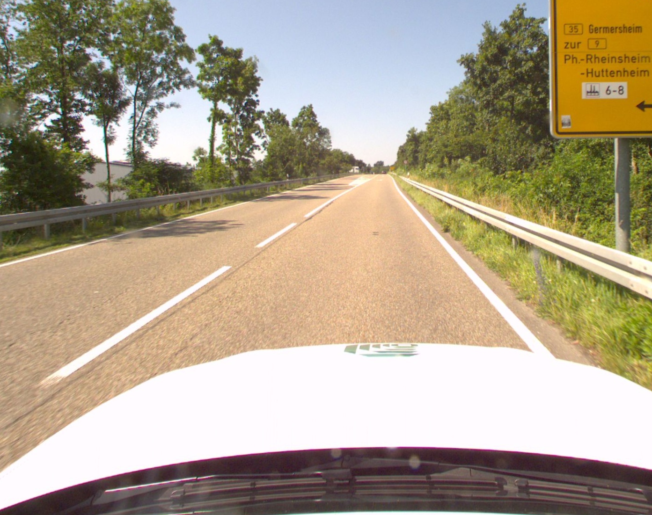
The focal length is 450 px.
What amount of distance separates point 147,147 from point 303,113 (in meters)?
55.1

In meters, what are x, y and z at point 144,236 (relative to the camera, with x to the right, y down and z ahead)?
(-4.38, -0.57, 11.77)

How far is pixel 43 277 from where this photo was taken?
7.55 m

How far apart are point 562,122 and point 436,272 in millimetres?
3248

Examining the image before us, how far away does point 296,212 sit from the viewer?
55.5 feet

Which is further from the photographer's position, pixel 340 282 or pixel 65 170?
pixel 65 170

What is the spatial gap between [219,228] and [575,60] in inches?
386

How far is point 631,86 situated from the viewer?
5.23 meters

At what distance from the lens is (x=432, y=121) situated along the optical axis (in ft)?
206

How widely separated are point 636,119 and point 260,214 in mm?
12450

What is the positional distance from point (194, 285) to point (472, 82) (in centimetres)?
3260

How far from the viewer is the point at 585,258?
473 centimetres

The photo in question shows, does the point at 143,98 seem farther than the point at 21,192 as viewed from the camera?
Yes

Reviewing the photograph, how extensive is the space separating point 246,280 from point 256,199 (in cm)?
1910

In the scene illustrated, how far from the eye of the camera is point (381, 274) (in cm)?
687

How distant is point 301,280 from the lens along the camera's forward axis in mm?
6648

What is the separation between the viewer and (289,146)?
59.5m

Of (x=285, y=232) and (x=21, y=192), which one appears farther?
(x=21, y=192)

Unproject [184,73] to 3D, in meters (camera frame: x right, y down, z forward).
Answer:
(-7.98, -10.31, 25.36)

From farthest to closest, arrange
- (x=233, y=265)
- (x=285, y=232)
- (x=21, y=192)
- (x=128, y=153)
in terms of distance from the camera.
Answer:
(x=128, y=153)
(x=21, y=192)
(x=285, y=232)
(x=233, y=265)

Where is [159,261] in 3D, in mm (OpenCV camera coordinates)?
(-2867, 8, 8476)

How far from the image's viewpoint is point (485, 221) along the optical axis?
956 cm

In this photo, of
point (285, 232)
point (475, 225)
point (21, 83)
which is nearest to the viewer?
point (475, 225)
